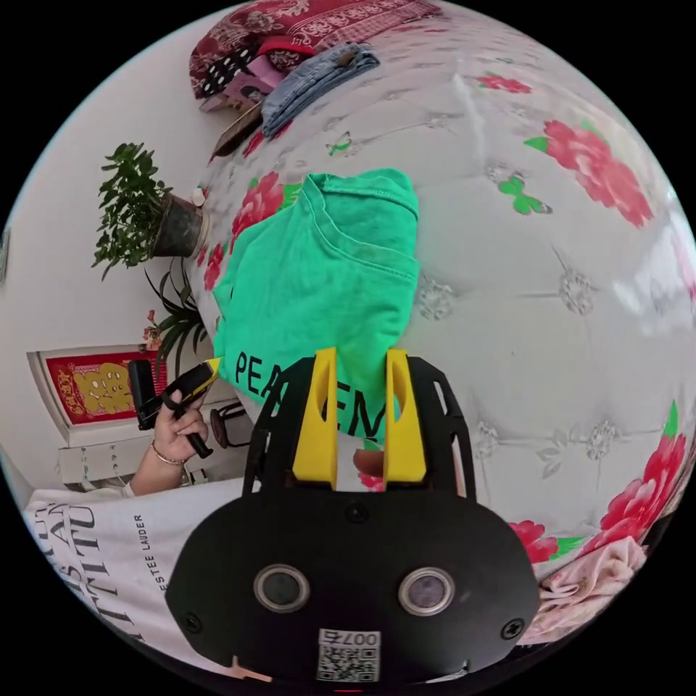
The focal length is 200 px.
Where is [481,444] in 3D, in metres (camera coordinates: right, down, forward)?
(0.125, 0.084, 0.155)

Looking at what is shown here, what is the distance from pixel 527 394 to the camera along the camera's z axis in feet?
0.43

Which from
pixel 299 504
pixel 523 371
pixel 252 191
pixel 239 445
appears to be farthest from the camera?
pixel 239 445

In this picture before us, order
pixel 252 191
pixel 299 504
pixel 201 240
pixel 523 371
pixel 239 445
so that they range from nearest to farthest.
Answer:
pixel 299 504
pixel 523 371
pixel 252 191
pixel 201 240
pixel 239 445

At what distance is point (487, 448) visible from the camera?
152mm

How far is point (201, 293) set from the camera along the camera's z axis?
557 mm

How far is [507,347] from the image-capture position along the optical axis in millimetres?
142

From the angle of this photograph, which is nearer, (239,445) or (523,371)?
(523,371)

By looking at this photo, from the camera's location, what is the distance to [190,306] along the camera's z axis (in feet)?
3.29

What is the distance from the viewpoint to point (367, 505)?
0.150 feet

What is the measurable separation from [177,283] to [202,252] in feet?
1.78

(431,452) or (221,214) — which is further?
(221,214)

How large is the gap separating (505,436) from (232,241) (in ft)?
2.08

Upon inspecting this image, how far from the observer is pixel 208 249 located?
1.822ft

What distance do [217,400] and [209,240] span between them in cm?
202.7

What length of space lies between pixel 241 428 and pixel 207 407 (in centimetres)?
48.1

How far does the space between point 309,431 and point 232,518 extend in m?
0.04

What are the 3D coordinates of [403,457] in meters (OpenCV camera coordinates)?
(0.019, 0.035, 0.063)

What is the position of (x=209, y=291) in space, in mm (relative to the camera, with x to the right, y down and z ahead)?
(-415, -184, 507)

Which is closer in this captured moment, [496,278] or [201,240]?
[496,278]

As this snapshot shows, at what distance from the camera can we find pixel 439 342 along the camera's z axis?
0.578 ft

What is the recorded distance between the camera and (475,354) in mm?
159

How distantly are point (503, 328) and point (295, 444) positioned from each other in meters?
0.18
